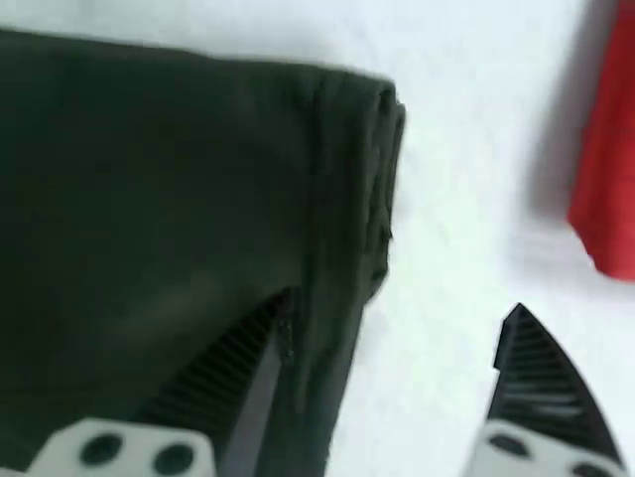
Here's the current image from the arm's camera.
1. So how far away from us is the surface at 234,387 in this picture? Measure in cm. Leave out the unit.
9.0
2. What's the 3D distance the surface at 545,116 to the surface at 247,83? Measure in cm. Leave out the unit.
10.2
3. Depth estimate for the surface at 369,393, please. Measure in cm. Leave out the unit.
17.9
